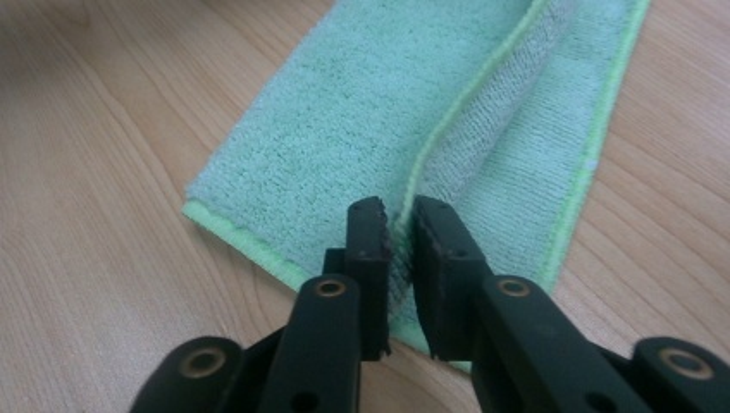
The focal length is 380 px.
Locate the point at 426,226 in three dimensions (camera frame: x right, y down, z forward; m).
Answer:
(0.014, 0.005, 0.087)

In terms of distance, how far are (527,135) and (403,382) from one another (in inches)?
3.91

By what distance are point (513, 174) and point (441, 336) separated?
0.082 m

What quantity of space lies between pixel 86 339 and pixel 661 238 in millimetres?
202

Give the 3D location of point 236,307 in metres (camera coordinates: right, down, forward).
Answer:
(-0.044, 0.035, 0.130)

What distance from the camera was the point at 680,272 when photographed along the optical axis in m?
0.123

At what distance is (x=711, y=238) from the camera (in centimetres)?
12.7

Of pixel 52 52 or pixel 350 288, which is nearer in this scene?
pixel 350 288

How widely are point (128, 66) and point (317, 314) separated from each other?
0.607ft

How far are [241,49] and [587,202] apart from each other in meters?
0.167

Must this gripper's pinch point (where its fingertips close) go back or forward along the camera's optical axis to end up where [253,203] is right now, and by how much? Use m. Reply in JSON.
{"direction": "forward", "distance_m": 0.018}

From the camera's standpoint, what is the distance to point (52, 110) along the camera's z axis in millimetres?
176

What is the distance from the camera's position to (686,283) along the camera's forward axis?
0.122 meters

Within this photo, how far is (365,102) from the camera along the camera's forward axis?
0.517 ft

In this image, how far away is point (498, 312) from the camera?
0.062 meters

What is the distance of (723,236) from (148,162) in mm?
218

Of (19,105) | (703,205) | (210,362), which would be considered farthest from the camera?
(19,105)

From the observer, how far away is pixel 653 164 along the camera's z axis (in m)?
0.140

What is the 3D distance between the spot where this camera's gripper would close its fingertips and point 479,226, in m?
0.030

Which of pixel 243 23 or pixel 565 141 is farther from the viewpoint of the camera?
pixel 243 23

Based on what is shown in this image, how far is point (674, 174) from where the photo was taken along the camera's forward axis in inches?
5.41

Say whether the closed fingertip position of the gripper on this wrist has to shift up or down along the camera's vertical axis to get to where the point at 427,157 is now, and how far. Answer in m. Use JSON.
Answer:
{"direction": "up", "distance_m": 0.023}

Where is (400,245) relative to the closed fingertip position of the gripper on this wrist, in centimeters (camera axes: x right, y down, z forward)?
(0.0, 0.4, -1.6)

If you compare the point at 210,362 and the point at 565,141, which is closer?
the point at 210,362

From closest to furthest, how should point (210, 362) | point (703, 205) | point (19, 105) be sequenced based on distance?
1. point (210, 362)
2. point (703, 205)
3. point (19, 105)

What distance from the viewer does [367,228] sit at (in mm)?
87

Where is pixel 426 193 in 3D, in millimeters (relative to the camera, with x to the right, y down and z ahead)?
(20, -4, 119)
